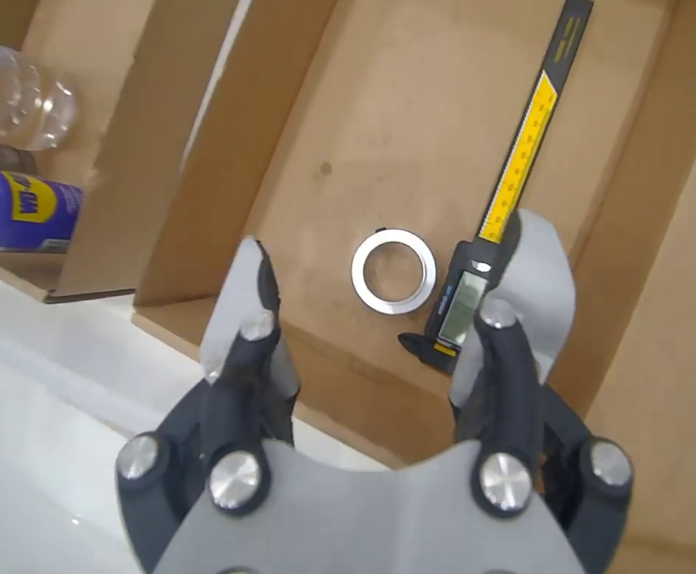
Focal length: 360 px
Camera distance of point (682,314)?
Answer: Close to 12.8 centimetres.
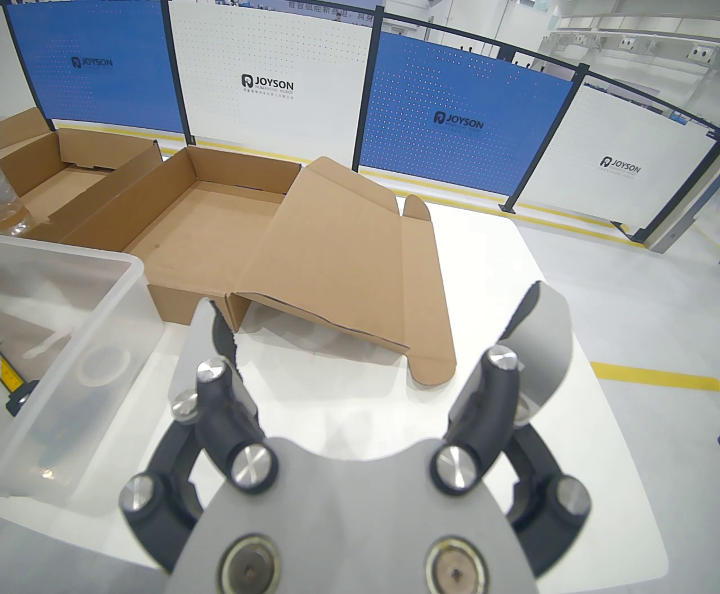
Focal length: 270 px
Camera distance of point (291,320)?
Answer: Close to 33.4 centimetres.
